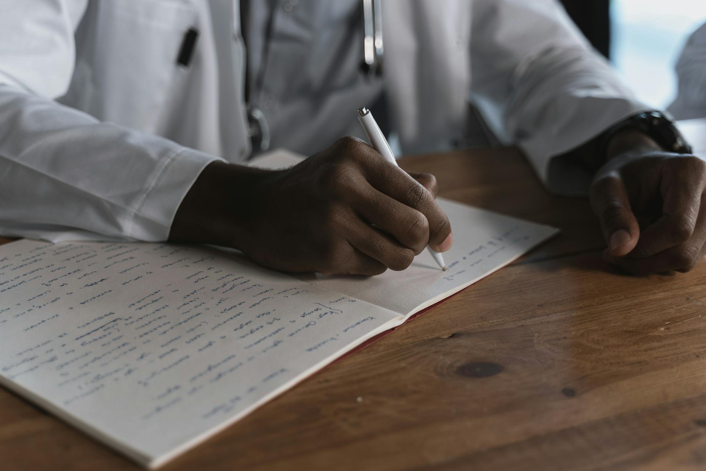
(1) For this photo, is the white ballpoint pen located at column 388, row 156 or the dark wristwatch closer to the camera?
Solution: the white ballpoint pen
